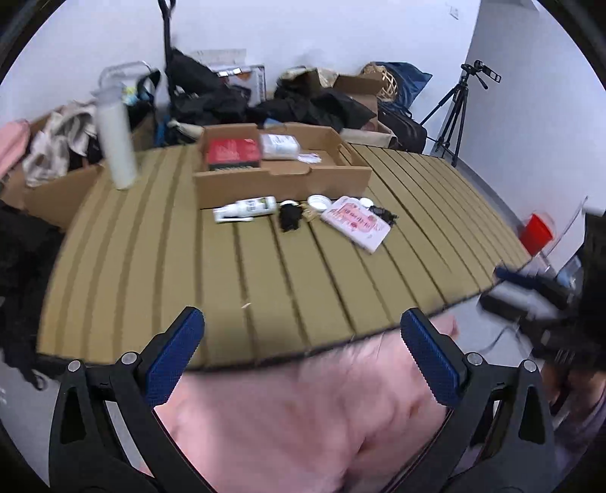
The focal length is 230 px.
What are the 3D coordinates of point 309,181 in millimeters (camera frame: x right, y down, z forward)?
(14, -99, 379)

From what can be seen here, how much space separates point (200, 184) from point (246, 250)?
0.123 m

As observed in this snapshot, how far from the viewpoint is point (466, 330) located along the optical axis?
28.2cm

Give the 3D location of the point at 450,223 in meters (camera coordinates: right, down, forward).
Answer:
(0.348, -0.041, 0.462)

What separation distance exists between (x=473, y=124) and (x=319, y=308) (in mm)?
2746

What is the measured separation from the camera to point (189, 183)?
409 mm

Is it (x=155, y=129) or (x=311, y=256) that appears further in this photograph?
(x=155, y=129)

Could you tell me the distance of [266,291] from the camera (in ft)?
0.941

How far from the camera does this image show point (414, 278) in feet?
1.108

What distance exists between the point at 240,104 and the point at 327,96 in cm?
25.5

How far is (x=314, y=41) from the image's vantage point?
2.522ft

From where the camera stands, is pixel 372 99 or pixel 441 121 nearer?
pixel 372 99

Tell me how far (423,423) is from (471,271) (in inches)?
12.81

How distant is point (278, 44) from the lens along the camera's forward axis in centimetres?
75.6

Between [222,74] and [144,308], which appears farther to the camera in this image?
[222,74]

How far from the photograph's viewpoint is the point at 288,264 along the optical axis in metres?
0.321

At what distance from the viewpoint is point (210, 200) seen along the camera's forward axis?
0.350 m

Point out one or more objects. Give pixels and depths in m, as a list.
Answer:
- white packet (278, 146): 0.463 m
- pink booklet (356, 222): 0.373 m
- tall white bottle (116, 144): 0.302 m
- tripod (455, 114): 0.963 m
- tan slatted table (265, 288): 0.290 m
- red box (233, 150): 0.436 m
